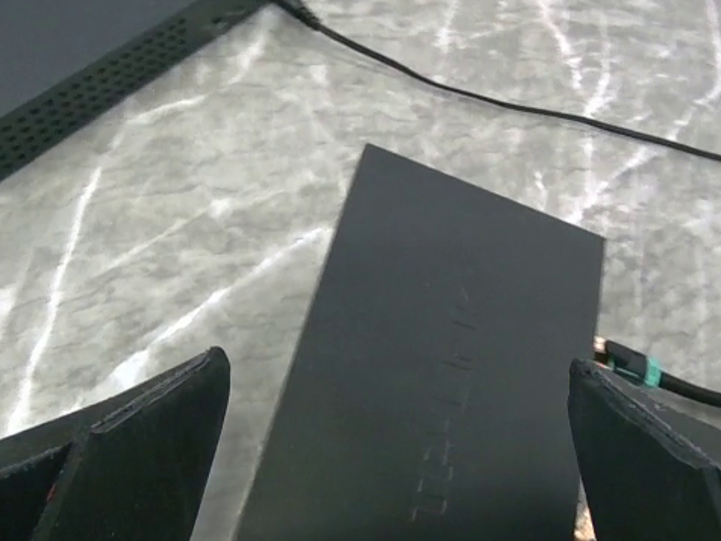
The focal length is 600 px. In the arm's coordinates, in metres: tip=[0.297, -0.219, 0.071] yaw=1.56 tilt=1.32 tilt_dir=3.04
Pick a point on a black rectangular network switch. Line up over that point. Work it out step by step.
Black rectangular network switch: at (56, 21)
Spot straight below the gripper: (364, 399)
Error right in the image: about -0.109 m
Error up in the image: about 0.112 m
Image right, in the arm's axes = (cos(yaw), sin(yaw)) = (cos(1.56), sin(1.56)) = (0.011, 1.000)
Image up, in the arm's axes = (-sin(yaw), cos(yaw)) = (-1.000, 0.011)
Move = error right * image right + error up * image up = -0.109 * (0.011, 1.000) + 0.112 * (-1.000, 0.011) = (-0.113, -0.108) m
Target = tip + move = (0.297, -0.219) + (-0.113, -0.108) = (0.184, -0.327) m
Distance to move = sqrt((-0.113)^2 + (-0.108)^2) = 0.156 m
Lined up to begin with (within 0.02 m)? 0.156 >= 0.02, so no
